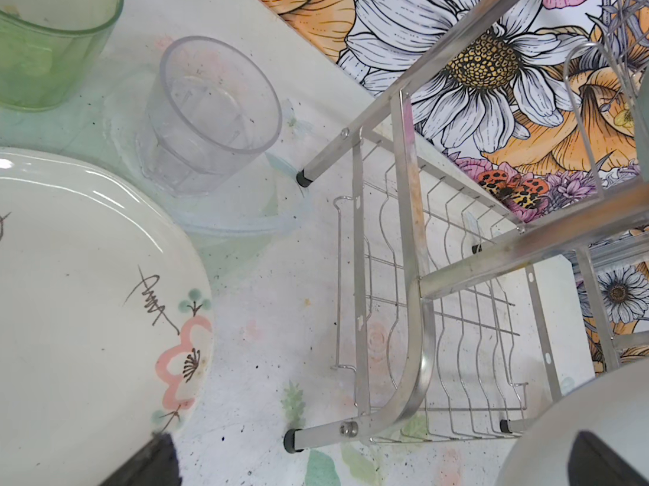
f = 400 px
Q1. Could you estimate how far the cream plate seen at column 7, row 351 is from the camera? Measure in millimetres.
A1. 242

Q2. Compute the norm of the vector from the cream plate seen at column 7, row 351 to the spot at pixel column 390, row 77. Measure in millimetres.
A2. 495

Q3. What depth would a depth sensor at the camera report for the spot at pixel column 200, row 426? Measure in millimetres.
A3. 286

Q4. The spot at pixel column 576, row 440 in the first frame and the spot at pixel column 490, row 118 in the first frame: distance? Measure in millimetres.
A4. 578

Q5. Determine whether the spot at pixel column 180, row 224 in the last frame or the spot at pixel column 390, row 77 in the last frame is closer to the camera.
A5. spot at pixel column 180, row 224 in the last frame

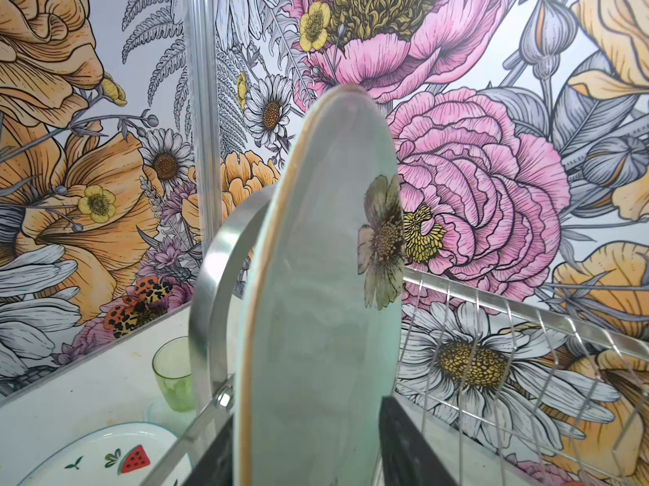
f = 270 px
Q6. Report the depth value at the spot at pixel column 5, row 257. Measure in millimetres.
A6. 411

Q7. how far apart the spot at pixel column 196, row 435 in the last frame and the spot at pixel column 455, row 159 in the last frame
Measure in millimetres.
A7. 409

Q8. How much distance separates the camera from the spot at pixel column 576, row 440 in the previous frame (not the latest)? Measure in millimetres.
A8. 89

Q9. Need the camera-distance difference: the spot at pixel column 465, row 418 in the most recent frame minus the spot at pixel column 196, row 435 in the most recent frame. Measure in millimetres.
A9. 368

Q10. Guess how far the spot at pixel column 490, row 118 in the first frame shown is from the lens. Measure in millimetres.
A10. 583

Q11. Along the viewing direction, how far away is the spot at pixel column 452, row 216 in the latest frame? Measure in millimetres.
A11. 409

